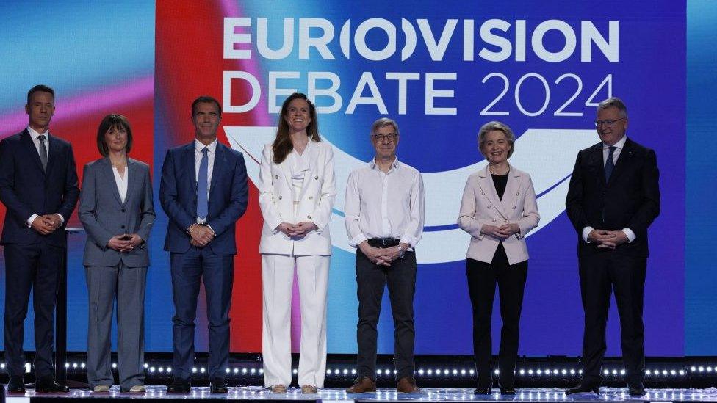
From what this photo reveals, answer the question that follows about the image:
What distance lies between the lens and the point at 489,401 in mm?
10719

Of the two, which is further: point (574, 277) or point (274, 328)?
point (574, 277)

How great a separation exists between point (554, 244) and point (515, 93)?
1.21 m

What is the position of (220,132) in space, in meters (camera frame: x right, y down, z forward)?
(-1.08, -0.54, 14.15)

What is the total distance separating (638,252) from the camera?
37.8 feet

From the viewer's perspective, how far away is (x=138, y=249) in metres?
11.8

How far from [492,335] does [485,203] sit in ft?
8.19

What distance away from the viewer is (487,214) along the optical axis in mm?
11719

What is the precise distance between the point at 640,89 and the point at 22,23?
4.87 metres

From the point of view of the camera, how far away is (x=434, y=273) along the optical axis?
14.0 m

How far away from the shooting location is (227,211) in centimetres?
1172

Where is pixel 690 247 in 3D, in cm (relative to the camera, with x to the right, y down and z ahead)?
(255, 35, 1390)

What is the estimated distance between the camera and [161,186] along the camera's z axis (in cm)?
1195

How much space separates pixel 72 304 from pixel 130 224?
2.51m

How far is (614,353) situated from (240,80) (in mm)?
3583

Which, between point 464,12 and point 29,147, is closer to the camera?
point 29,147

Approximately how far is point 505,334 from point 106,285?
259 centimetres

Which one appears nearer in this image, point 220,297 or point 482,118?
point 220,297

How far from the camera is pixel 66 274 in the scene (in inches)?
504

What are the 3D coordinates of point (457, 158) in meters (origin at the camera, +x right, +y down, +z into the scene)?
(0.77, -0.33, 14.05)

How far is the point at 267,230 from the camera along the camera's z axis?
11.7 metres
